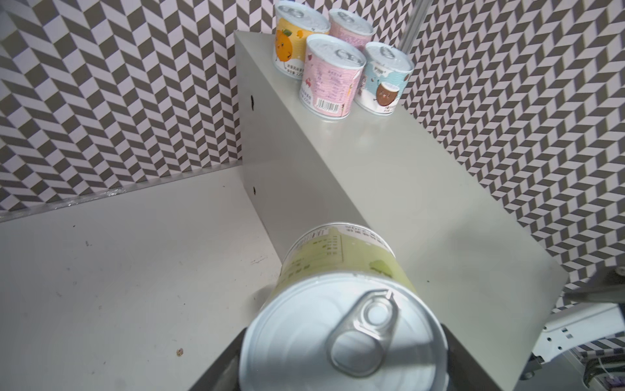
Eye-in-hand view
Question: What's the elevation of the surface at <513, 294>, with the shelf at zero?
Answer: 0.0 centimetres

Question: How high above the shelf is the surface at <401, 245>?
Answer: 0.0 centimetres

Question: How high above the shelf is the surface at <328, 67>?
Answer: 5.8 centimetres

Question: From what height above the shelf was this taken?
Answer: 16.5 centimetres

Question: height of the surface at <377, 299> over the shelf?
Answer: 9.9 centimetres

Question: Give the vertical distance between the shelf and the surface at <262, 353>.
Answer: 7.3 centimetres

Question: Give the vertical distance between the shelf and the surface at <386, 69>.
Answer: 5.9 centimetres

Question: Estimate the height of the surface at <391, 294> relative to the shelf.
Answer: 10.1 centimetres

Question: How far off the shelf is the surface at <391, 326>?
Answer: 9.4 centimetres

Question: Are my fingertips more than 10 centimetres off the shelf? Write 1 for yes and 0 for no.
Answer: 0

